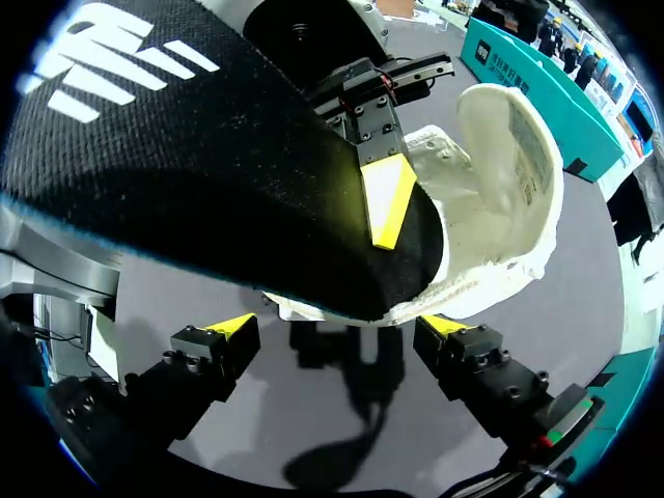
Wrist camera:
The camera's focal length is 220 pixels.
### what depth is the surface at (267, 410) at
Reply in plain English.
From where the picture was taken, the surface at (267, 410) is about 151 mm away.

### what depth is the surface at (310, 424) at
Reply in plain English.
From where the picture was taken, the surface at (310, 424) is about 145 mm away.

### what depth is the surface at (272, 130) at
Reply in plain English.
From where the picture was taken, the surface at (272, 130) is about 48 mm away.

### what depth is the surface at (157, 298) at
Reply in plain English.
From where the picture was taken, the surface at (157, 298) is about 191 mm away.

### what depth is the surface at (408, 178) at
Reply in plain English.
From where the picture was taken, the surface at (408, 178) is about 92 mm away.

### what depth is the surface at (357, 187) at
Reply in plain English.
From where the picture was taken, the surface at (357, 187) is about 85 mm away.

